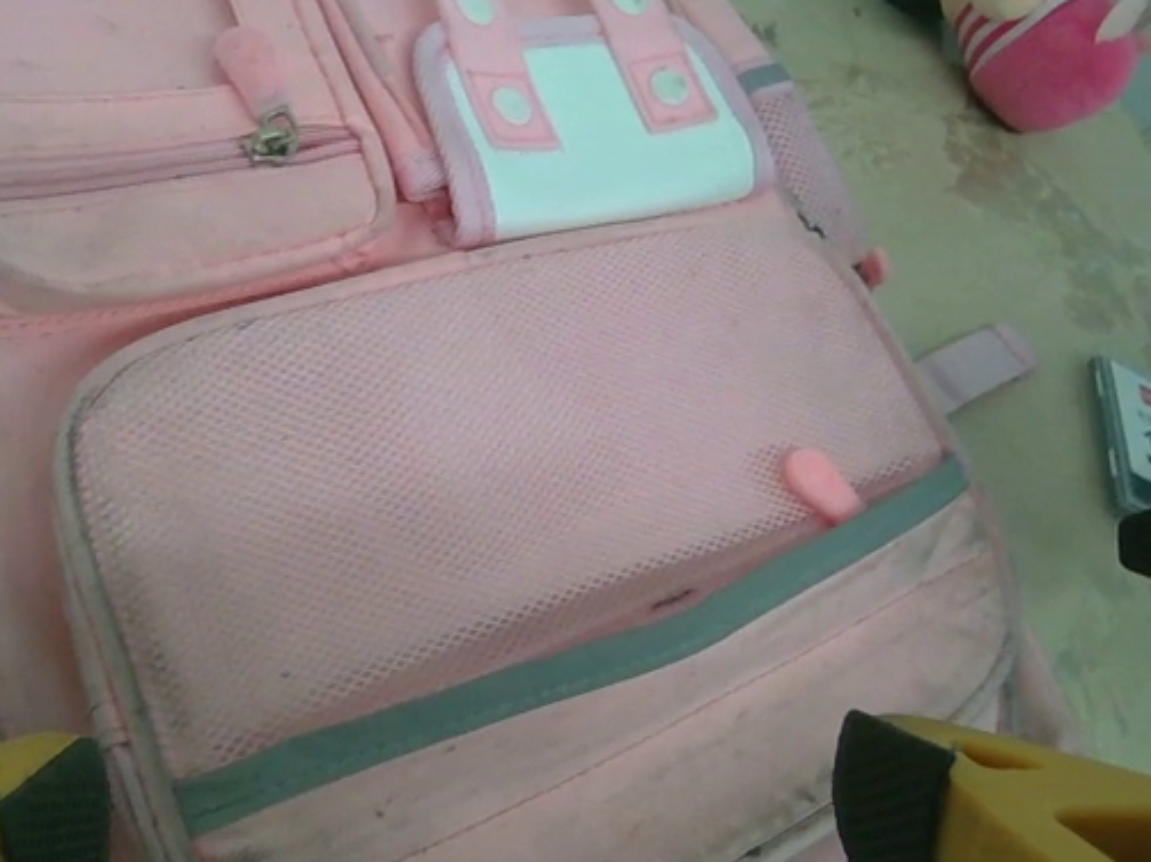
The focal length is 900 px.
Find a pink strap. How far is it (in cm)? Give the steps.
Location: (996, 356)
Endpoints: (966, 338), (992, 391)
Span in the image = √((992 − 966)² + (391 − 338)²) = 59 px
Physical span ≈ 2.7 cm
Distance = focal length × physical span / span in the image = 900 × 2.7 / 59 = 41.2 cm
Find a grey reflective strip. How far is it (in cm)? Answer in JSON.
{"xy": [280, 773], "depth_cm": 15.2}
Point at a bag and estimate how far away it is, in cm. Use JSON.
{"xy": [455, 475], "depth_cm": 19.1}
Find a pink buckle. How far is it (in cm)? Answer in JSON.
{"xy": [654, 58], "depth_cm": 28.3}
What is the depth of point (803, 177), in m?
0.291
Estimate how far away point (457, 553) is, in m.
0.184
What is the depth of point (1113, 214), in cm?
51.8
